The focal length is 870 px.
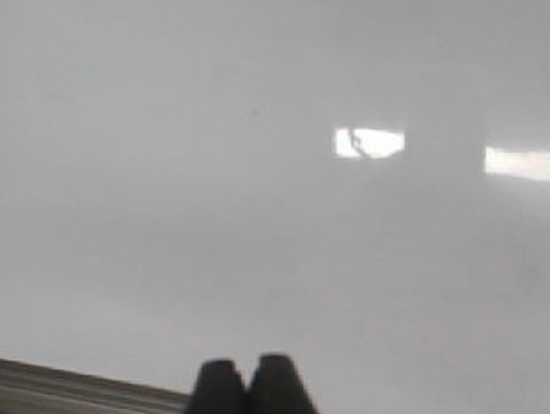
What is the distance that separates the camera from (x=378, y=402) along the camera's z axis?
10.48 inches

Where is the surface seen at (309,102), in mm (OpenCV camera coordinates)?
(10, -31, 258)

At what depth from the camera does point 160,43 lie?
264mm

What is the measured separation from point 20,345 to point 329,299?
4.10 inches

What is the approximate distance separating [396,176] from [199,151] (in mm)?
60

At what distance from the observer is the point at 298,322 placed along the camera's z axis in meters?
0.268

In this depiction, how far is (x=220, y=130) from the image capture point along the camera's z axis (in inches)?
10.38

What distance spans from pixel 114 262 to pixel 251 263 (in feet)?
0.146

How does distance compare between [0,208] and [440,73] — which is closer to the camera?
[440,73]

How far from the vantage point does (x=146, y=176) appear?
0.270 m

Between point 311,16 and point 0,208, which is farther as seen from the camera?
point 0,208

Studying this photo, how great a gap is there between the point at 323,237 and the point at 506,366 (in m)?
0.065

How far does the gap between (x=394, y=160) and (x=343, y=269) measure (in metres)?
0.036

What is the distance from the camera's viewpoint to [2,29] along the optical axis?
272 mm

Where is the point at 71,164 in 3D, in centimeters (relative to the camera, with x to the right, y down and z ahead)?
(-6.5, -1.4, 27.4)

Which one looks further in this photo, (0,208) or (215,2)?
(0,208)

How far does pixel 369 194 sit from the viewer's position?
25.8cm

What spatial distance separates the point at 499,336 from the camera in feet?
0.842

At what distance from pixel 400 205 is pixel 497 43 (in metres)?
0.053

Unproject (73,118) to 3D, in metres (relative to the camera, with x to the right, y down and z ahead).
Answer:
(-0.064, -0.028, 0.272)

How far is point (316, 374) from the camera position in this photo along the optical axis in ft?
0.882
